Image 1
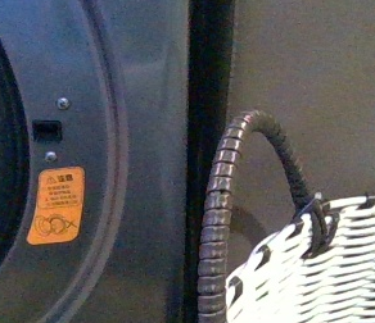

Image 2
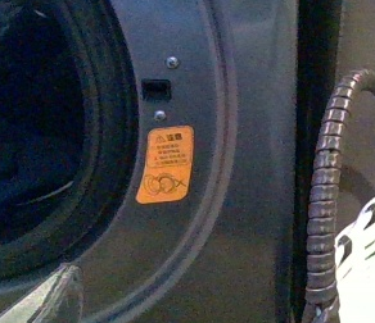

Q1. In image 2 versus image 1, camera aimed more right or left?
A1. Left.

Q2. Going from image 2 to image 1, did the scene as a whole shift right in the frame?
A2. No.

